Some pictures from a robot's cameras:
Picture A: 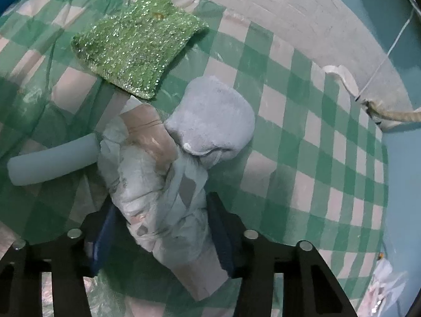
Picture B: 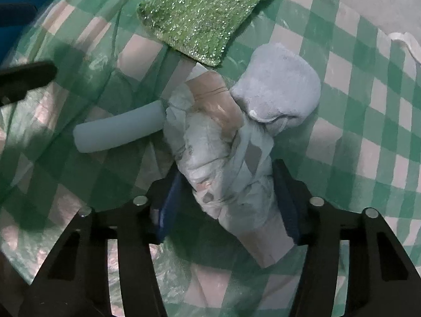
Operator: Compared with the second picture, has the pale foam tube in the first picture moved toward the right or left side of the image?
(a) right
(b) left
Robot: (b) left
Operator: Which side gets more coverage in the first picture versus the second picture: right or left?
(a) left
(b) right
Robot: (b) right
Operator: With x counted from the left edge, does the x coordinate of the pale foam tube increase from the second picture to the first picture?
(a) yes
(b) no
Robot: (b) no
